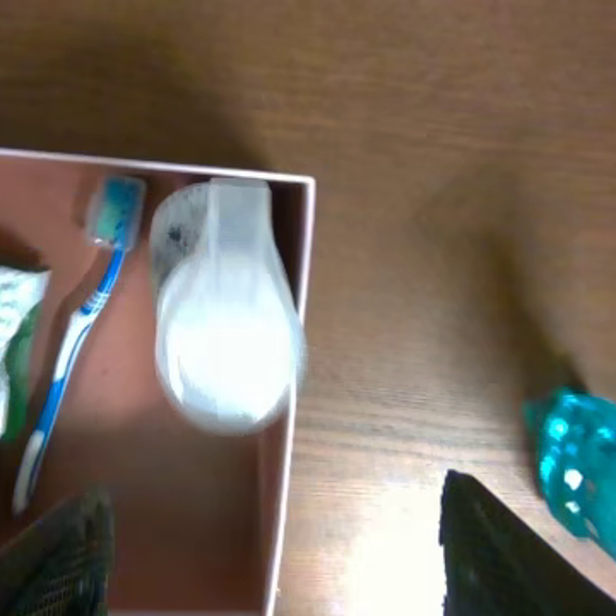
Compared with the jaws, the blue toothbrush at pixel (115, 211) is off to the left.
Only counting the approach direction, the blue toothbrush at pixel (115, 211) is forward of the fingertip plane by 19.5 cm.
